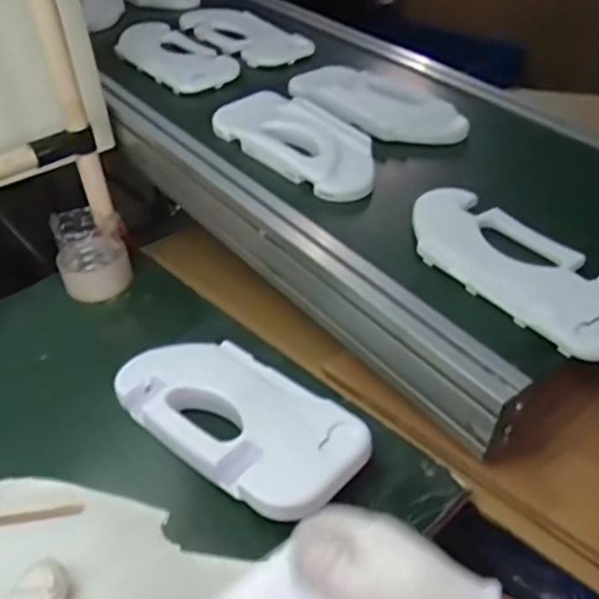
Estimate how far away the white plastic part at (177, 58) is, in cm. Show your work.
Endpoints: (121, 33), (223, 85)
True size: about 18.3 cm
Size in pixels = sqrt((223 - 121)^2 + (85 - 33)^2) = 114 px
Focal length: about 630 px
Depth = focal length * true size / size in pixels = 630 * 18.3 / 114 = 101.1 cm
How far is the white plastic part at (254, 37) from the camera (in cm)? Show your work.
Endpoints: (186, 12), (298, 60)
True size: about 21.0 cm
Size in pixels = sqrt((298 - 186)^2 + (60 - 12)^2) = 122 px
Depth = focal length * true size / size in pixels = 630 * 21.0 / 122 = 108.4 cm
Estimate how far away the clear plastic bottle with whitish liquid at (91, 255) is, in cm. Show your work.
Endpoints: (80, 208), (101, 301)
True size: about 12.3 cm
Size in pixels = sqrt((101 - 80)^2 + (301 - 208)^2) = 95 px
Depth = focal length * true size / size in pixels = 630 * 12.3 / 95 = 81.6 cm
